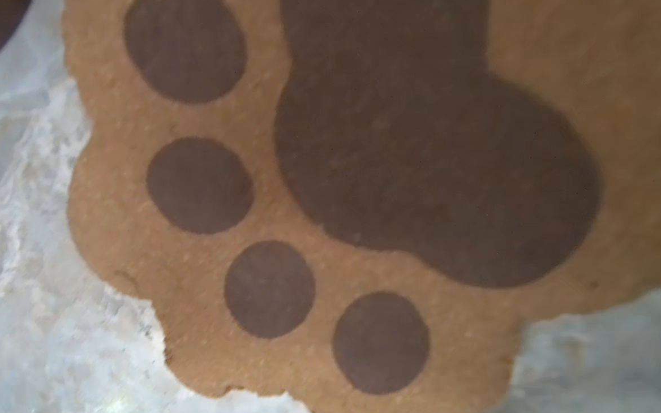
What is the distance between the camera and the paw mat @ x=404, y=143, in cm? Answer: 7.2 cm
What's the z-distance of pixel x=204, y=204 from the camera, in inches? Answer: 3.2 in
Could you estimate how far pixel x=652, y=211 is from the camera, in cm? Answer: 7.4 cm
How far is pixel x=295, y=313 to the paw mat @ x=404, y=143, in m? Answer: 0.042 m
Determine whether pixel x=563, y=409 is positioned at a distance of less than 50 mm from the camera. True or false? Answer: false
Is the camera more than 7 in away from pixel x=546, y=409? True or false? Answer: false
